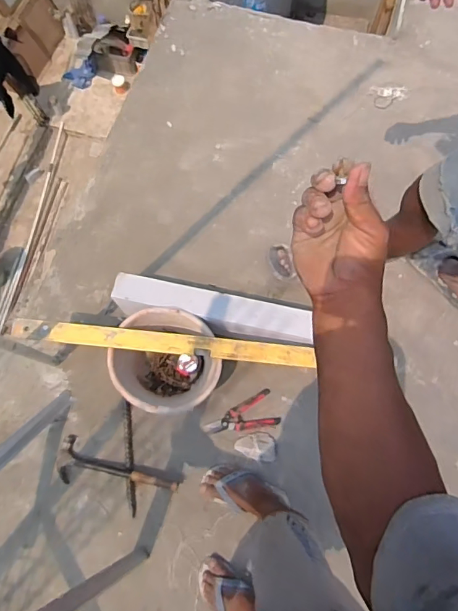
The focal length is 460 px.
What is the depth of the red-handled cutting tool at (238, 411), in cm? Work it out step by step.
Edge pixels: (202, 430), (269, 392)
Real span across the line of sight ≈ 21.7 cm
Span in the image = √((269 - 202)² + (430 - 392)²) = 77 px
Depth = focal length · real span / span in the image = 460 · 21.7 / 77 = 129.6 cm
